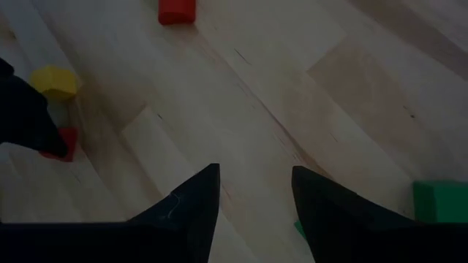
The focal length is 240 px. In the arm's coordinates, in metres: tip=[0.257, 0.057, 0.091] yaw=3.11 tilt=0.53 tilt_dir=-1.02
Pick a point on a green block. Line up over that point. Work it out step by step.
Green block: at (439, 196)
Spot straight below the gripper: (284, 162)
Gap right in the image ≈ 0.101 m
Gap up in the image ≈ -0.018 m
Image right, in the arm's axes = (cos(yaw), sin(yaw)) = (cos(3.11), sin(3.11)) = (-1.000, 0.032)
Image up, in the arm's axes = (-sin(yaw), cos(yaw)) = (-0.032, -1.000)
Move = gap right × image right + gap up × image up = 0.101 × (-1.000, 0.032) + (-0.018) × (-0.032, -1.000) = (-0.100, 0.021) m
New position = tip + move = (0.257, 0.057) + (-0.100, 0.021) = (0.157, 0.078) m
Length of the move = √((-0.100)² + 0.021²) = 0.102 m
Already lined up (within 0.02 m)? 0.102 ≥ 0.02, so no
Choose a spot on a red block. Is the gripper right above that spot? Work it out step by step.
Red block: at (69, 132)
Spot straight below the gripper: (284, 162)
Gap right in the image ≈ -0.239 m
Gap up in the image ≈ 0.029 m
Image right, in the arm's axes = (cos(yaw), sin(yaw)) = (cos(3.11), sin(3.11)) = (-1.000, 0.032)
Image up, in the arm's axes = (-sin(yaw), cos(yaw)) = (-0.032, -1.000)
Move = gap right × image right + gap up × image up = -0.239 × (-1.000, 0.032) + 0.029 × (-0.032, -1.000) = (0.238, -0.037) m
New position = tip + move = (0.257, 0.057) + (0.238, -0.037) = (0.495, 0.020) m
Length of the move = √(0.238² + (-0.037)²) = 0.241 m
Lined up (within 0.02 m)? 0.241 ≥ 0.02, so no
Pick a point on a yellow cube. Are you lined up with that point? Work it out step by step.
Yellow cube: at (53, 79)
Spot straight below the gripper: (284, 162)
Gap right in the image ≈ -0.240 m
Gap up in the image ≈ 0.084 m
Image right, in the arm's axes = (cos(yaw), sin(yaw)) = (cos(3.11), sin(3.11)) = (-1.000, 0.032)
Image up, in the arm's axes = (-sin(yaw), cos(yaw)) = (-0.032, -1.000)
Move = gap right × image right + gap up × image up = -0.240 × (-1.000, 0.032) + 0.084 × (-0.032, -1.000) = (0.237, -0.092) m
New position = tip + move = (0.257, 0.057) + (0.237, -0.092) = (0.494, -0.035) m
Length of the move = √(0.237² + (-0.092)²) = 0.254 m
Lined up (within 0.02 m)? 0.254 ≥ 0.02, so no
